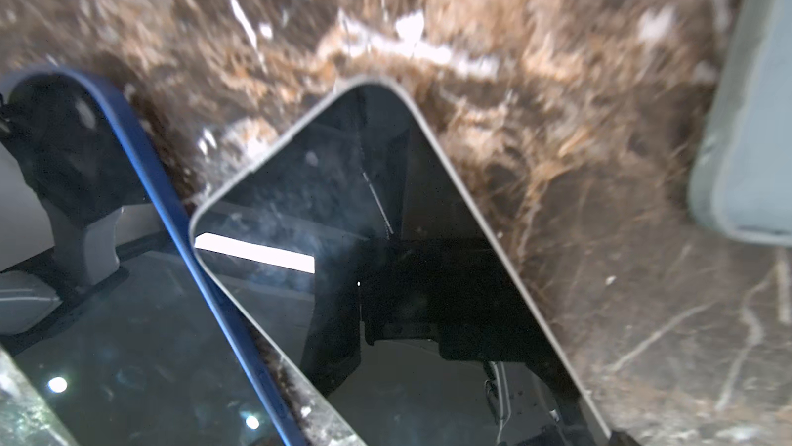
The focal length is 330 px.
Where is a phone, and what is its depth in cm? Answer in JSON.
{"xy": [346, 242], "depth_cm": 9.1}
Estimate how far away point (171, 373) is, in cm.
10.2
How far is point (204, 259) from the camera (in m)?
0.091
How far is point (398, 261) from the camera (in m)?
0.093
